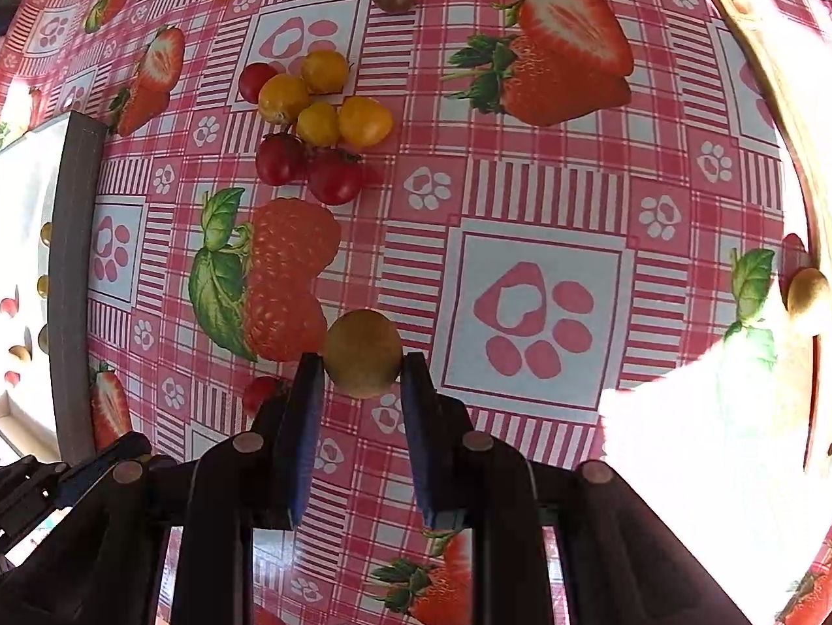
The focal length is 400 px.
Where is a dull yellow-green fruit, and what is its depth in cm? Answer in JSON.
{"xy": [364, 345], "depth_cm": 11.2}
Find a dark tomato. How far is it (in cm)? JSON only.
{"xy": [280, 162], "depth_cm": 16.9}
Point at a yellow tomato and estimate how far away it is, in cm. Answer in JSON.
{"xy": [364, 118], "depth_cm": 15.5}
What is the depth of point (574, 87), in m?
0.14
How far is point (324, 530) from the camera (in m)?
0.17
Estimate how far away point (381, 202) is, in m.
0.17
